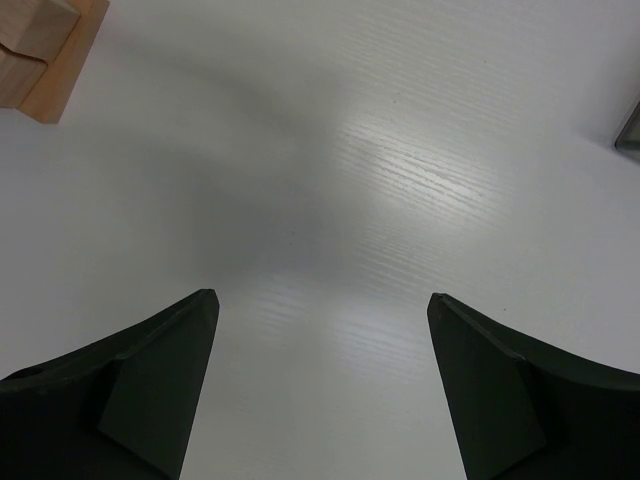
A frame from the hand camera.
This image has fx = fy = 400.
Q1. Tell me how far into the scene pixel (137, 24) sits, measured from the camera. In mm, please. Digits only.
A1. 212

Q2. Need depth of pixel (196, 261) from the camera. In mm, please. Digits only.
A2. 250

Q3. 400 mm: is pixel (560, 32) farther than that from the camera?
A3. No.

